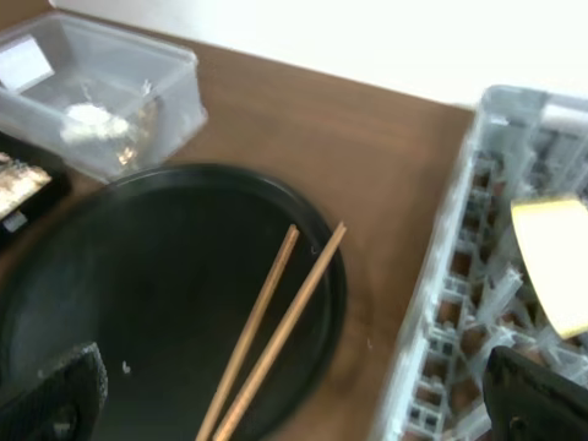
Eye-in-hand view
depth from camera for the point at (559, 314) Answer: approx. 0.298 m
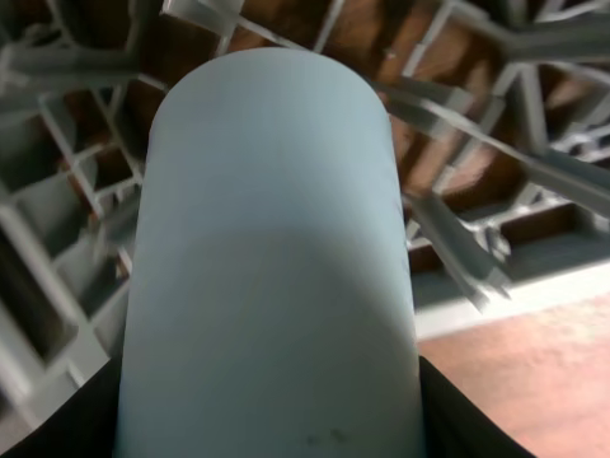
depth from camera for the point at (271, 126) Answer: approx. 0.074 m
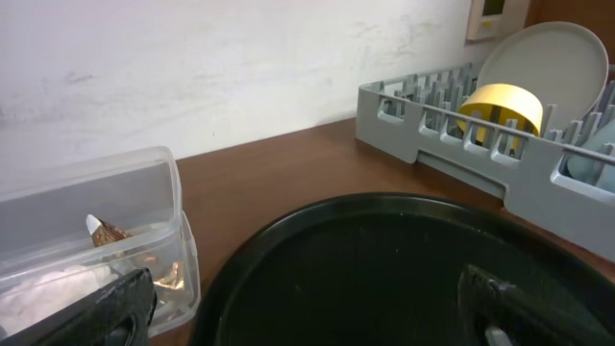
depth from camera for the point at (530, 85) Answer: approx. 0.539 m
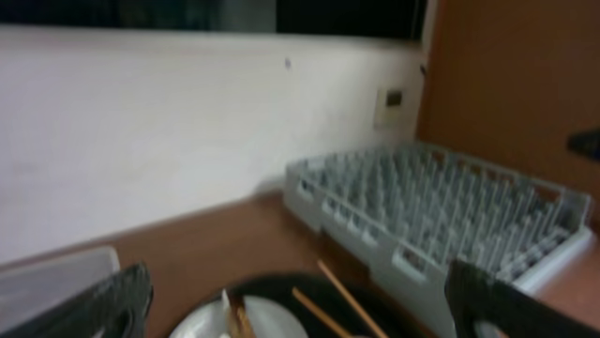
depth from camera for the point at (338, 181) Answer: approx. 0.791 m
